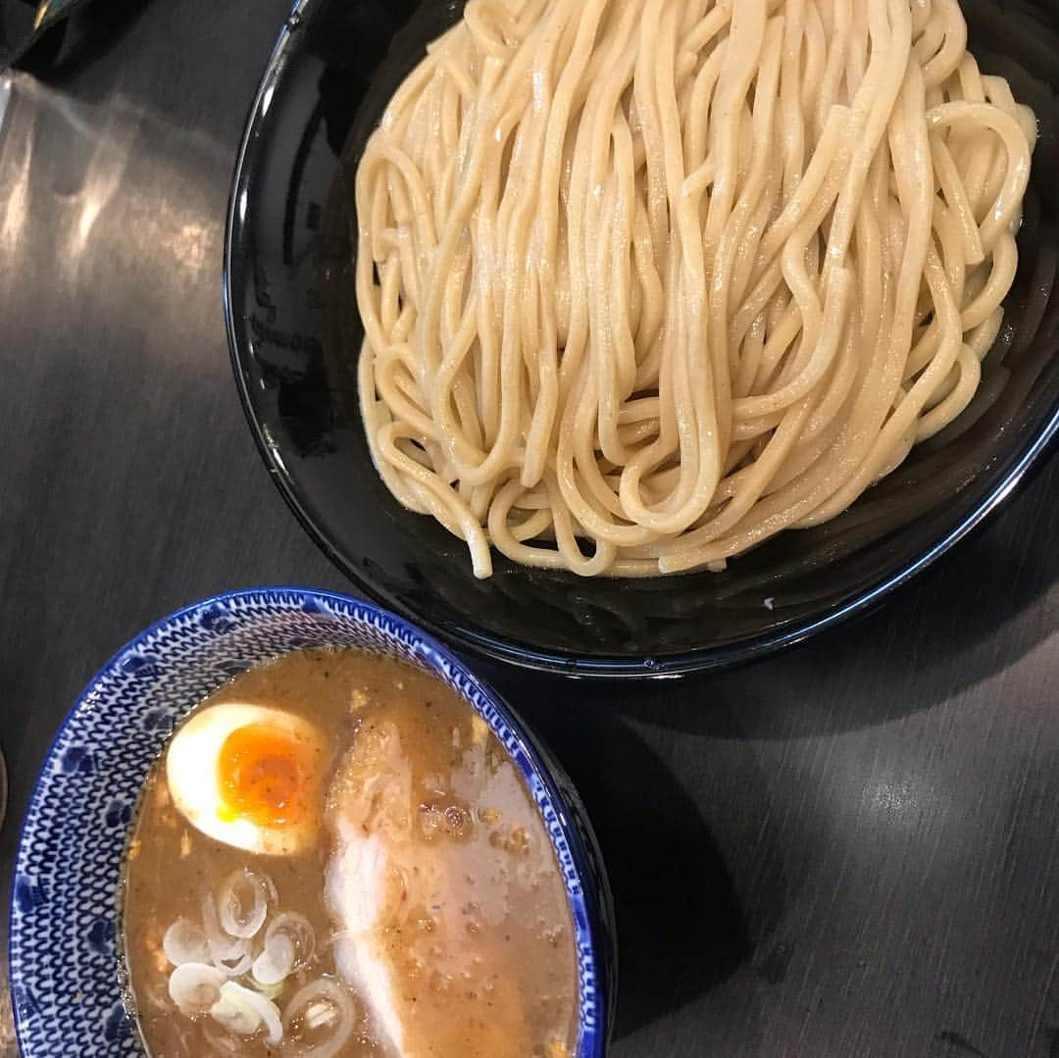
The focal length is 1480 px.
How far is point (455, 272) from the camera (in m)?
0.43
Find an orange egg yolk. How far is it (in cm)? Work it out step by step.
Position in the image: (265, 776)
Opposite edges: (243, 728), (286, 825)
Size in pixels = √((286 − 243)² + (825 − 728)²) = 106 px
Physical size ≈ 3.0 cm
Distance from the camera = focal length × physical size ÷ size in pixels = 1480 × 3.0 ÷ 106 = 41.9 cm
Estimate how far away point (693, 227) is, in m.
0.39
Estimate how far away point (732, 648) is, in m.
0.36
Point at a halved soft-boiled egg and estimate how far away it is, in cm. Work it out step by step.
Position in the image: (250, 777)
Opposite edges: (176, 734), (320, 817)
Size in pixels = √((320 − 176)² + (817 − 734)²) = 166 px
Physical size ≈ 4.7 cm
Distance from the camera = focal length × physical size ÷ size in pixels = 1480 × 4.7 ÷ 166 = 41.9 cm
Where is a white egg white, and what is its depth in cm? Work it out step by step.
Position in the image: (206, 784)
Opposite edges: (193, 715), (283, 855)
Size in pixels = √((283 − 193)² + (855 − 715)²) = 166 px
Physical size ≈ 4.8 cm
Distance from the camera = focal length × physical size ÷ size in pixels = 1480 × 4.8 ÷ 166 = 42.8 cm
